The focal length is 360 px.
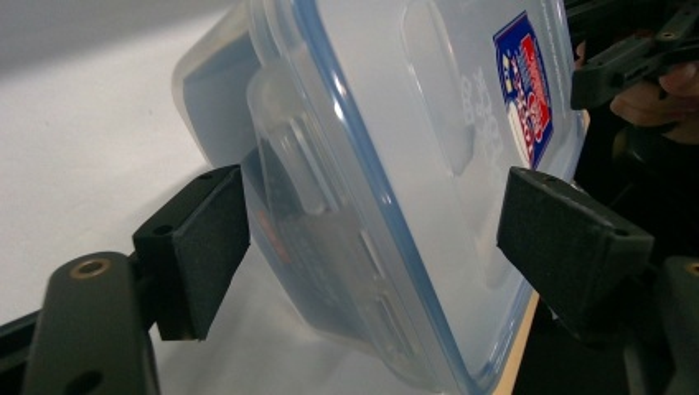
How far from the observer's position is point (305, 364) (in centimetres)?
13.2

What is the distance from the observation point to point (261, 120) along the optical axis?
78 mm

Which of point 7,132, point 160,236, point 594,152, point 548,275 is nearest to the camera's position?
point 160,236

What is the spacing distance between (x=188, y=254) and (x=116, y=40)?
0.452 feet

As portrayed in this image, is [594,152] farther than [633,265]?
Yes

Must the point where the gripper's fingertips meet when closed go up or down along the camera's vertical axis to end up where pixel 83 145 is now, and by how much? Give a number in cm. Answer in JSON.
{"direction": "up", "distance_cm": 2.1}

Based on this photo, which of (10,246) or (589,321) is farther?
(10,246)

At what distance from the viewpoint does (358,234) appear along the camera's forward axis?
7.9cm

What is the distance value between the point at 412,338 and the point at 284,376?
0.06 m

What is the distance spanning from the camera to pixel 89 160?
0.421 ft

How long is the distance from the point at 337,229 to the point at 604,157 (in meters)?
0.41

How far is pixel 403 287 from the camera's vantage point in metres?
0.08

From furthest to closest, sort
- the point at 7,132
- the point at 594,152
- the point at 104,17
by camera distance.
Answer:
the point at 594,152, the point at 104,17, the point at 7,132

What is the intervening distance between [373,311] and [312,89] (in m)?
0.06

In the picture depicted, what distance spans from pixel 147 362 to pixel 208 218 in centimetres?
3.6

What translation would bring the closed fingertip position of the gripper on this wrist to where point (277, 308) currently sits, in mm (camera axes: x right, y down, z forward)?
(-37, 40, 25)

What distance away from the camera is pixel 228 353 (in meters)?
0.12

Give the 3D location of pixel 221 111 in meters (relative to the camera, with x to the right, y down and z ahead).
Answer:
(-0.034, -0.023, 0.095)

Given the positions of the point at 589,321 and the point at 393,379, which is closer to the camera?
the point at 589,321

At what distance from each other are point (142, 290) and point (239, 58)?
2.08 inches

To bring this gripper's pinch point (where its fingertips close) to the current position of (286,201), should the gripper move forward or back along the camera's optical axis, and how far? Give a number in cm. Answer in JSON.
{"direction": "back", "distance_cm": 2.2}

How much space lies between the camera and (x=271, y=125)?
7.7 centimetres

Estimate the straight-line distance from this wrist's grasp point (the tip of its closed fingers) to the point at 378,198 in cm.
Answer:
3.9

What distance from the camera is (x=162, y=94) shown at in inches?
6.07

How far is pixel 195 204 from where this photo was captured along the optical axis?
0.246 feet

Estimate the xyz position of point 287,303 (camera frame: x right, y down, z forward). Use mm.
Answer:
(-24, 41, 139)

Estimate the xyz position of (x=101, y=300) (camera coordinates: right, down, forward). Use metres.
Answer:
(-0.038, 0.016, 0.055)
